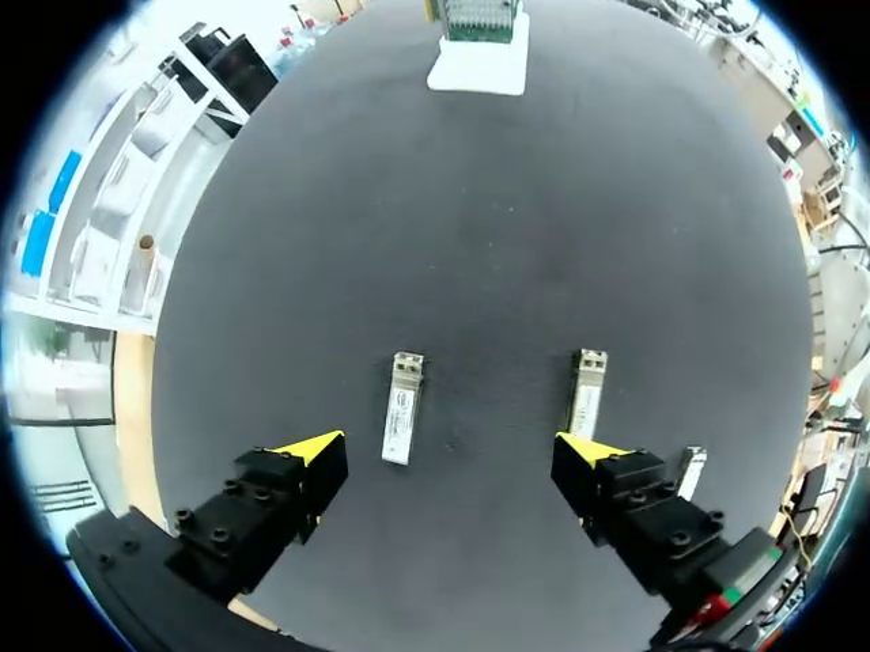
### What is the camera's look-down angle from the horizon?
approximately 77°

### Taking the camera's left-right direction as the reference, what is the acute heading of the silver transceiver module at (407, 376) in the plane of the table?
approximately 81°

